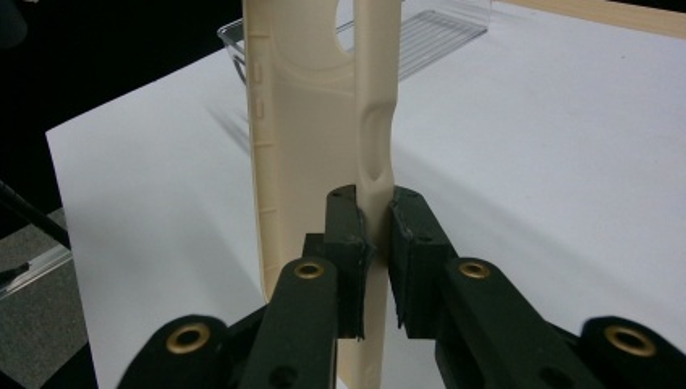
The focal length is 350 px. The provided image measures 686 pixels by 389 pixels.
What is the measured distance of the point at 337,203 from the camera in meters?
0.089

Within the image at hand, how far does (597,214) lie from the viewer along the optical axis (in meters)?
0.203

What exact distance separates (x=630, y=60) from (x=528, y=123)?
121 millimetres

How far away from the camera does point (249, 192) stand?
0.269 metres

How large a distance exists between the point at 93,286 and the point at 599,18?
52.1 centimetres

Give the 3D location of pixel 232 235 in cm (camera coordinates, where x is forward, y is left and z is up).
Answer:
(24.2, 7.6, -2.9)

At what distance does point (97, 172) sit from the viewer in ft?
1.059

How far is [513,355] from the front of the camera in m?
0.049

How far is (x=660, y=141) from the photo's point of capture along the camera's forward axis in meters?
0.231

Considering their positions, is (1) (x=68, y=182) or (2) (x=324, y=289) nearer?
(2) (x=324, y=289)

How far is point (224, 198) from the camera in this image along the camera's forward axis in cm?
26.9

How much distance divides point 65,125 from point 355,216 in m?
0.450

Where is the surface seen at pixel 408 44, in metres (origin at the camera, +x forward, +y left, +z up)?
(0.378, -0.071, 0.160)

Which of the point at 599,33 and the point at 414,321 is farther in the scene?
the point at 599,33

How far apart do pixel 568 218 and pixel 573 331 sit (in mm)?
69

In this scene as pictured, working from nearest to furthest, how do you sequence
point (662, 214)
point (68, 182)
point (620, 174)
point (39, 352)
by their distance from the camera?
point (662, 214)
point (620, 174)
point (68, 182)
point (39, 352)

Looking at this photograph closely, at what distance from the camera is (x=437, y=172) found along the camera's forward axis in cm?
24.7

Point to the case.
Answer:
(309,146)
